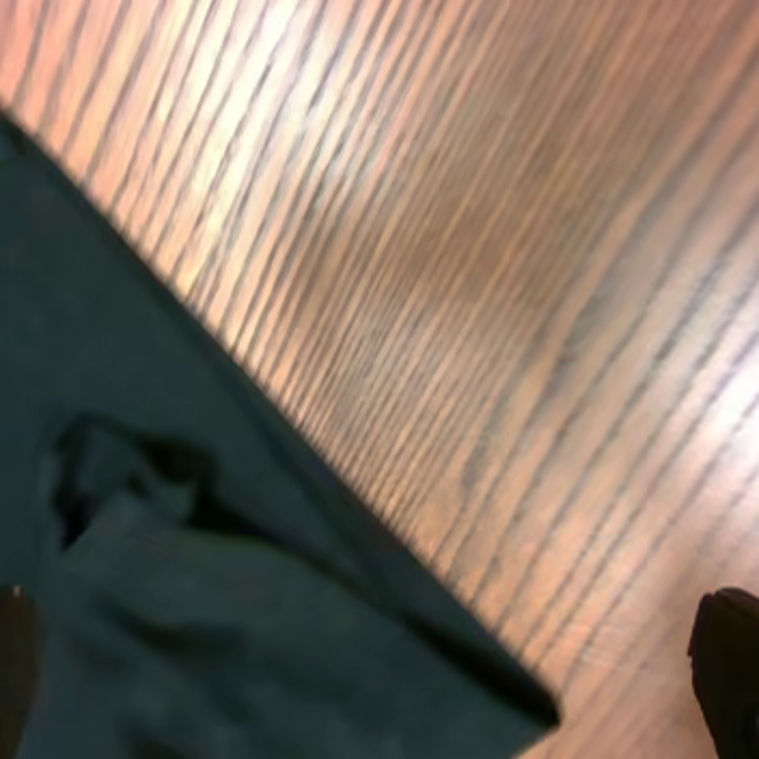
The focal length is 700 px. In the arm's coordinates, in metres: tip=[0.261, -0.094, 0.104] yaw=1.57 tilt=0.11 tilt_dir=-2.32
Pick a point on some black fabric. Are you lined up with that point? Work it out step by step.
Black fabric: at (5, 428)
Going straight down, the gripper lands at: (399, 355)
Offset right in the picture ≈ -0.125 m
Offset up in the picture ≈ -0.030 m
Picture right, in the arm's axes = (cos(yaw), sin(yaw)) = (cos(1.57), sin(1.57)) = (0.001, 1.000)
Picture up, in the arm's axes = (-sin(yaw), cos(yaw)) = (-1.000, 0.001)
Move = offset right × picture right + offset up × picture up = -0.125 × (0.001, 1.000) + (-0.030) × (-1.000, 0.001) = (0.030, -0.125) m
Goal = tip + move = (0.261, -0.094) + (0.030, -0.125) = (0.291, -0.219) m
Distance to move = √(0.030² + (-0.125)²) = 0.129 m
Lined up (within 0.02 m)? 0.129 ≥ 0.02, so no
